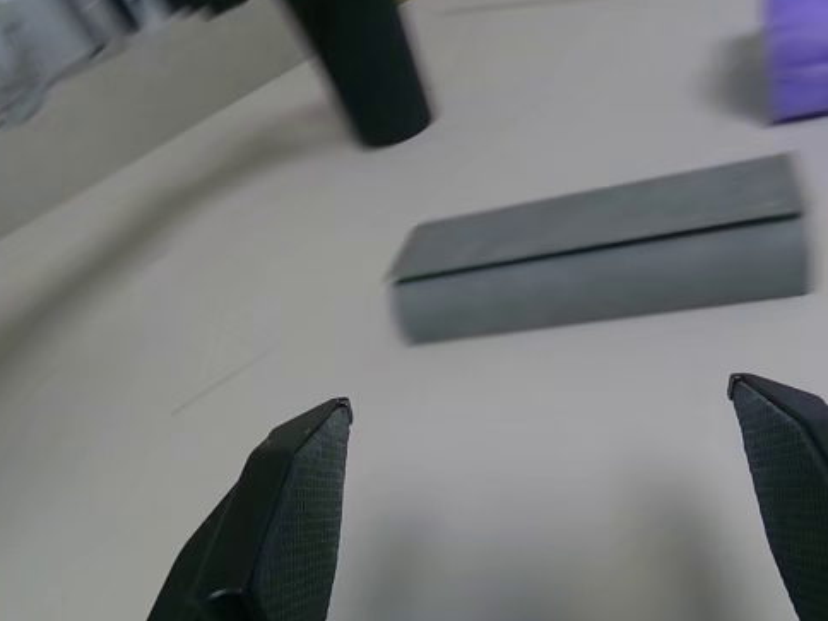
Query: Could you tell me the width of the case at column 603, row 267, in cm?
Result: approx. 5.2 cm
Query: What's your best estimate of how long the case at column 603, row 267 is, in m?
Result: approx. 0.150 m
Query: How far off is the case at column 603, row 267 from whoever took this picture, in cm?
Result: approx. 23.7 cm
